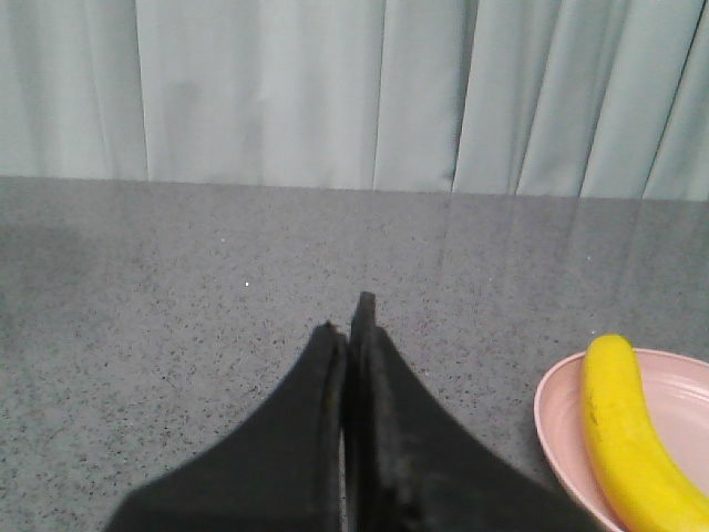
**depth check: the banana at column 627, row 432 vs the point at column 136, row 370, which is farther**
point at column 136, row 370

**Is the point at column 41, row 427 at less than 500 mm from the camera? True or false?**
true

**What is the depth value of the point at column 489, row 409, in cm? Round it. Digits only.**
39

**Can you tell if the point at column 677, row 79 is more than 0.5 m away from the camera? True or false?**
true

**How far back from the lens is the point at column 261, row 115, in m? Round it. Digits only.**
0.73

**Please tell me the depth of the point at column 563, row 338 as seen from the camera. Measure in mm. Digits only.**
476

